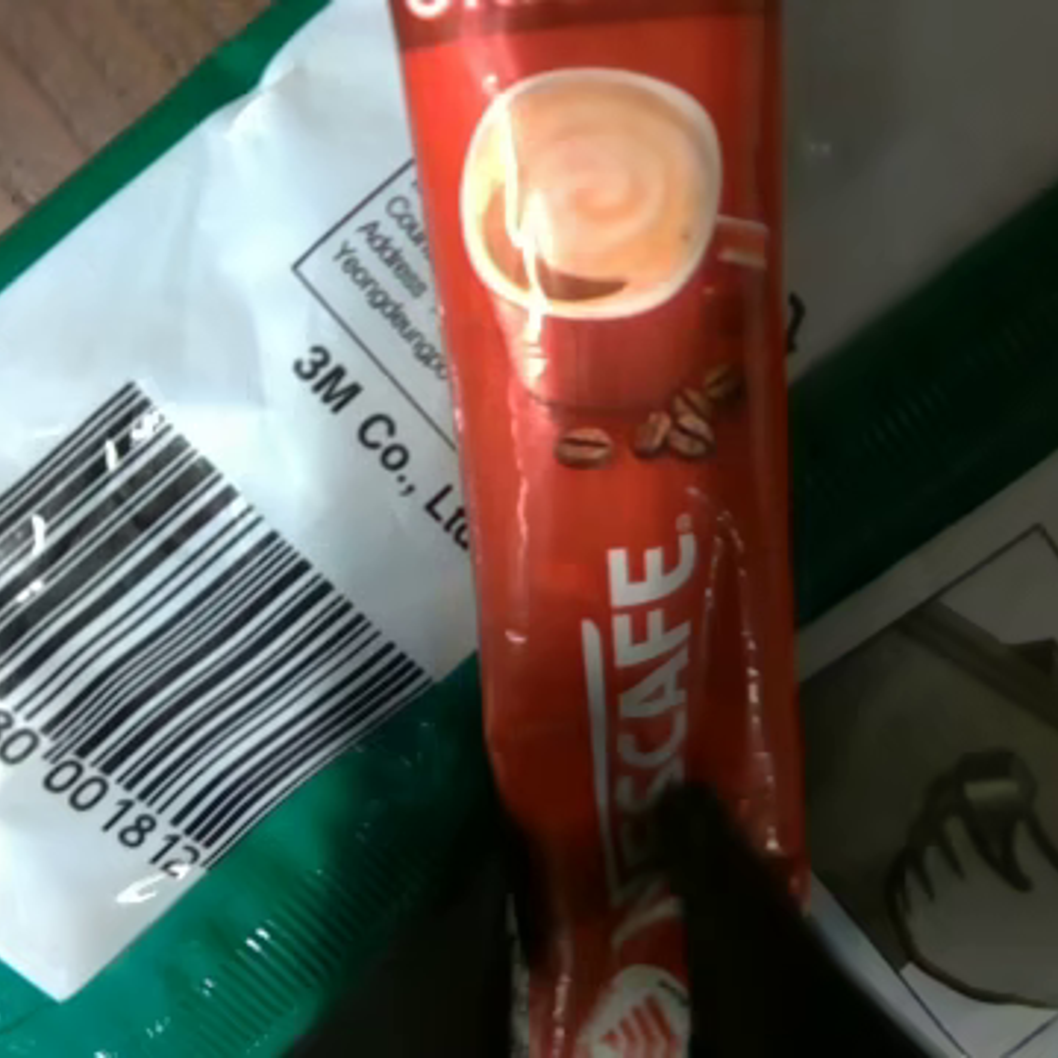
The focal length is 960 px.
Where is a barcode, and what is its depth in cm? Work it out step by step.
Pixel: (121, 603)
Endpoints: (2, 497), (295, 787)
Apparent span = sqrt((295 - 2)**2 + (787 - 497)**2) = 412 px
True span ~ 3.4 cm
Distance = focal length * true span / apparent span = 960 * 3.4 / 412 = 7.9 cm
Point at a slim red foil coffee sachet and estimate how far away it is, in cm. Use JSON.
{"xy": [592, 104], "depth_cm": 6.5}
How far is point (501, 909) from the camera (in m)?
0.072
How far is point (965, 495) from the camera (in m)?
0.088
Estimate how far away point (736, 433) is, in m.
0.072
